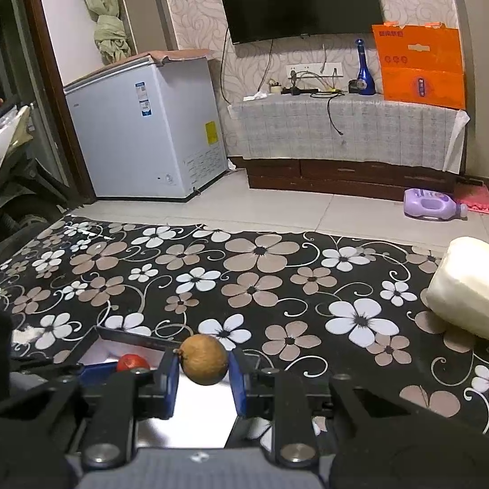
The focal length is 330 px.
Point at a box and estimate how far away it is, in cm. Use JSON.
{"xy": [421, 59], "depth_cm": 96.6}
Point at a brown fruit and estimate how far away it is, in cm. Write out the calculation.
Position in the image: (204, 357)
Edge pixels: (185, 373), (222, 345)
Size in pixels = sqrt((222 - 185)**2 + (373 - 345)**2) = 46 px
Real size ~ 1.9 cm
Distance from the camera = focal length * real size / size in pixels = 330 * 1.9 / 46 = 13.6 cm
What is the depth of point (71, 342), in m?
0.375
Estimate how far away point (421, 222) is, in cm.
124.4
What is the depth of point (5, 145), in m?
1.002
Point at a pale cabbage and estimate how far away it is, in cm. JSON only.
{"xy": [481, 290], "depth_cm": 21.3}
